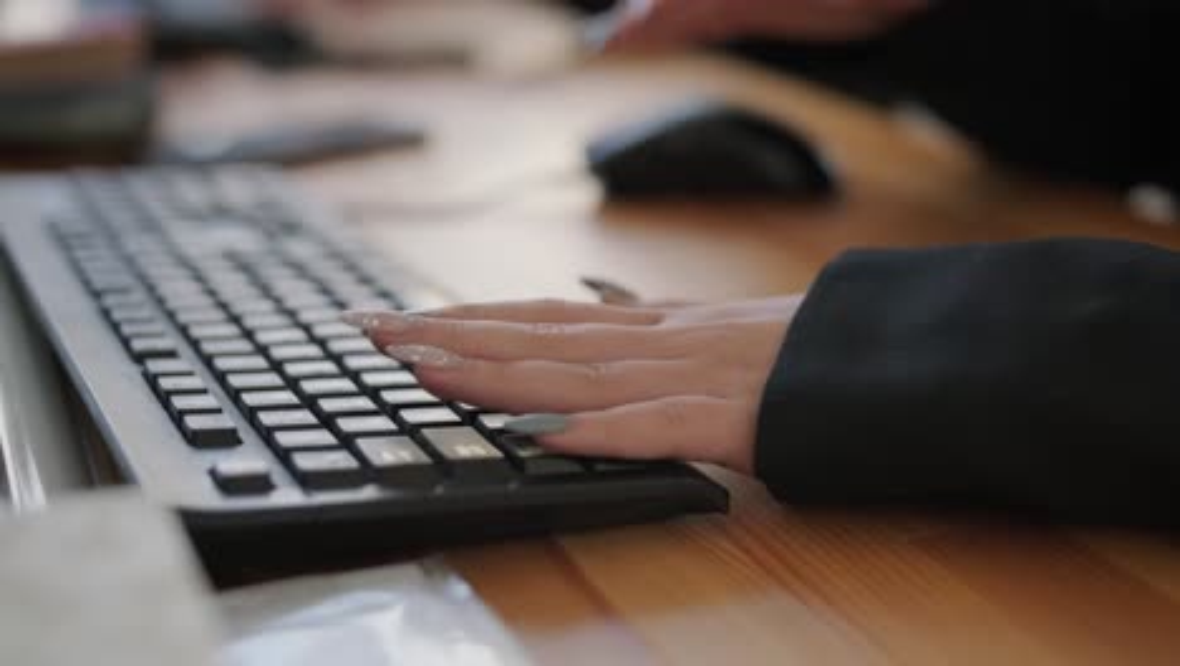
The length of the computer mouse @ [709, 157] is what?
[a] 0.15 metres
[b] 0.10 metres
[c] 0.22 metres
[b] 0.10 metres
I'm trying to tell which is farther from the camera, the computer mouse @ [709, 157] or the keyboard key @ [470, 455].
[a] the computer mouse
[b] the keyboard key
[a] the computer mouse
